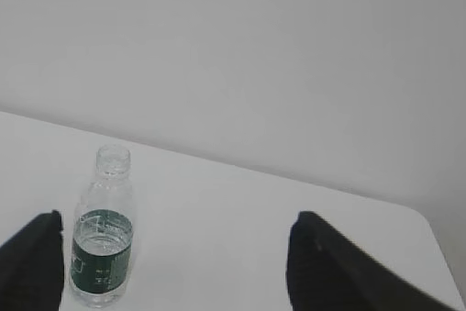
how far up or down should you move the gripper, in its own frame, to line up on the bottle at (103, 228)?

Down 17.4 cm

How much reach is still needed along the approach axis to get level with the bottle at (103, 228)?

23.7 cm

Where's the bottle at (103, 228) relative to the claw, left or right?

Left

